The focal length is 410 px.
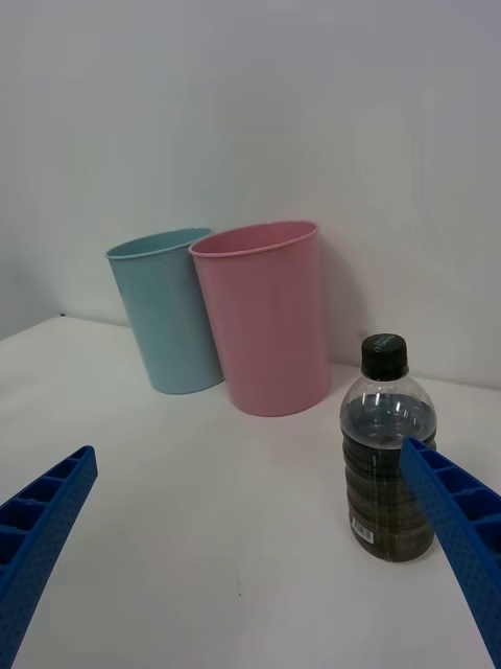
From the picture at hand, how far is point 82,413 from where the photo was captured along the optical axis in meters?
0.63

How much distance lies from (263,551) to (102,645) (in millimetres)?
142

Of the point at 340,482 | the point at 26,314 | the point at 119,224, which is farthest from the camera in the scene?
the point at 26,314

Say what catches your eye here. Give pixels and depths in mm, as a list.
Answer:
- bottle (389,461): 284 mm

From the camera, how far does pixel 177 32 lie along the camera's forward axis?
1.789 ft

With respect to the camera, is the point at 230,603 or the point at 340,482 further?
the point at 340,482

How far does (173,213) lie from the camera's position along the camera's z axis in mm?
692

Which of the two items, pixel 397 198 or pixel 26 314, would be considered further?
pixel 26 314

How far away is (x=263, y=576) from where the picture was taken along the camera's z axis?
1.103ft

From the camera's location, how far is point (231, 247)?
0.58 meters

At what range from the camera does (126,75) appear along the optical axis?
0.63 m

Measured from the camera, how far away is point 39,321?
120.0 cm

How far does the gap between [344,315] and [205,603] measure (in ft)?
1.31

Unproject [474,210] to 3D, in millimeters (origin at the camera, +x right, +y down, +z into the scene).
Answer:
(247, -138, 441)

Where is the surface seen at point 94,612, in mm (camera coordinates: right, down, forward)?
(-125, 226, 334)

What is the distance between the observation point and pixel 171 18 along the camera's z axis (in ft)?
1.78

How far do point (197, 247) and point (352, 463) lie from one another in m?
0.34

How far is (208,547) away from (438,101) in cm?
49.3
